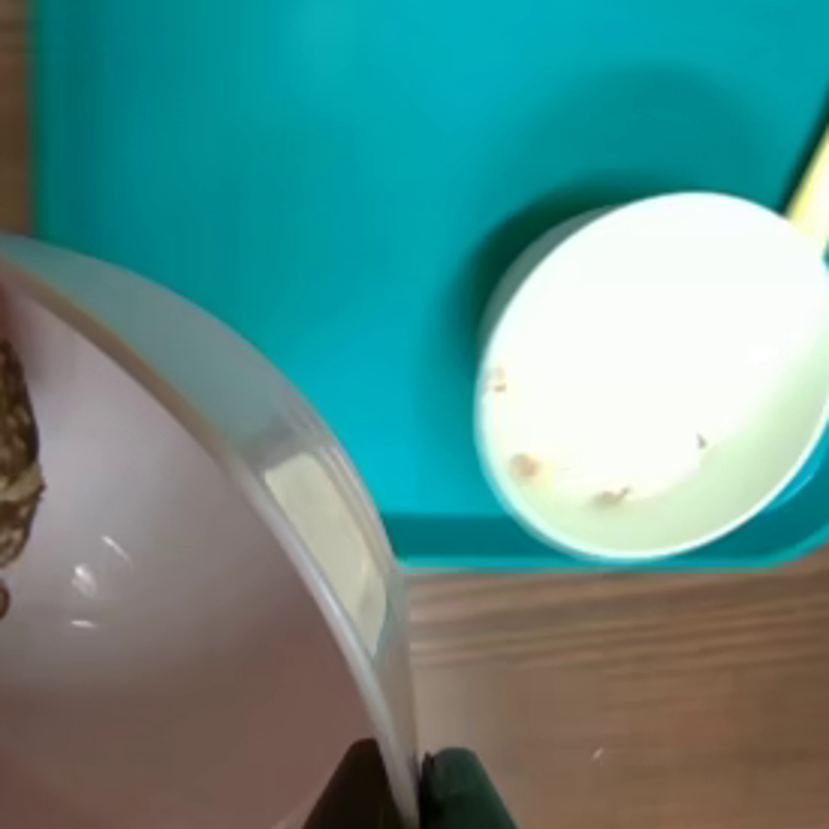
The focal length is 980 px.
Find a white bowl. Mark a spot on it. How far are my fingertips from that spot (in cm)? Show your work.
Where the fingertips would meet: pixel (404, 789), depth ≈ 9.5 cm
White bowl: pixel (661, 369), depth ≈ 33.5 cm
Ahead = object depth - fingertip depth = 33.5 - 9.5 = 24.0 cm
Right of the fingertips ≈ 8.5 cm
Down from the fingertips ≈ -5.9 cm
Total distance = √(ahead² + right² + down²) = √(24.0² + 8.5² + (-5.9)²) = 26.1 cm
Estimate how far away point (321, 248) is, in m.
0.31
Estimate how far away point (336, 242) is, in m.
0.31
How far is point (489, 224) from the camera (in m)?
0.32
